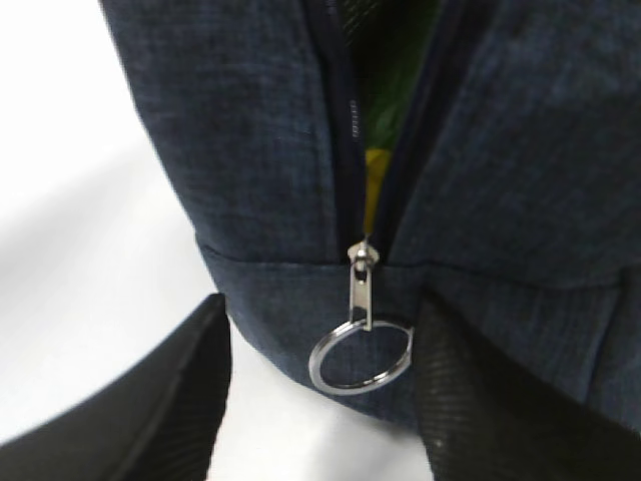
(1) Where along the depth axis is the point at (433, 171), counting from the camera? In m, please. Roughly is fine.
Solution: 0.08
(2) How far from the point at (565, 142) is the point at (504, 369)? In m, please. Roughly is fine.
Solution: 0.04
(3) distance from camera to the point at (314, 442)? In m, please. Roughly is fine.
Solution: 0.18
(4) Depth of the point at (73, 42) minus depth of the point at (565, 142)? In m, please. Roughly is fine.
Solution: 0.35
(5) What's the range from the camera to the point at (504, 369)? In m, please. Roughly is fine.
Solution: 0.08
